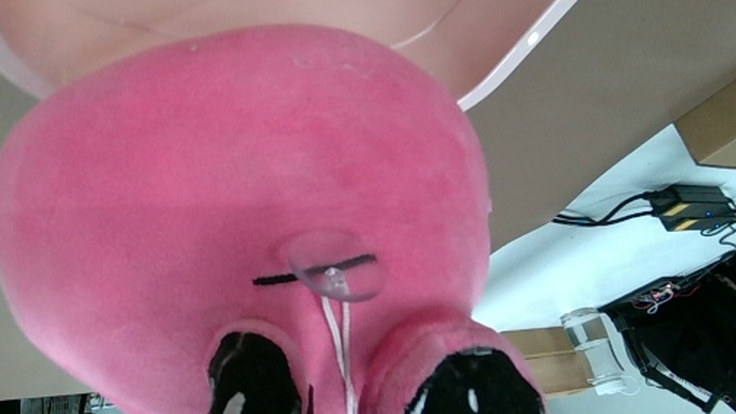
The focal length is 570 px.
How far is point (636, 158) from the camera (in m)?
0.69
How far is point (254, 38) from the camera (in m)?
0.19
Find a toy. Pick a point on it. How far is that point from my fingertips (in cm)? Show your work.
Where the fingertips would meet: at (263, 413), depth ~ 16.4 cm
Toy: at (241, 219), depth ~ 18.4 cm
Forward = object depth - fingertip depth = 18.4 - 16.4 = 2.0 cm
Right of the fingertips ~ -0.9 cm
Down from the fingertips ~ -5.6 cm
Distance = sqrt(forward**2 + right**2 + down**2) = sqrt(2.0**2 + (-0.9)**2 + (-5.6)**2) = 6.0 cm
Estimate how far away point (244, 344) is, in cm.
15.2
